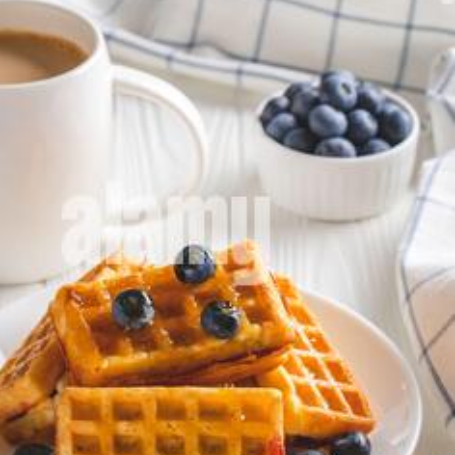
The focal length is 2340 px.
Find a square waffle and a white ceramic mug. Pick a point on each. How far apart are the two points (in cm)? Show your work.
Square waffle: pixel (170, 322), depth ≈ 88.8 cm
White ceramic mug: pixel (12, 145), depth ≈ 98.8 cm
Gap across the image ≈ 9.8 cm
Depth gap = 98.8 - 88.8 = 10.0 cm
Straight-line distance = sqrt(gap across the image^2 + depth gap^2) = sqrt(9.8^2 + 10.0^2) = 14.0 cm
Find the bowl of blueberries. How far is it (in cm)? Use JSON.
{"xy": [338, 147], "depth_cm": 107.1}
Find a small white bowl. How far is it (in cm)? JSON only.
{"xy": [338, 176], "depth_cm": 106.8}
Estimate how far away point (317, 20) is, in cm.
118.2
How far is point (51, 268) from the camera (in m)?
1.029
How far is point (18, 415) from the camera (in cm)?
89.6
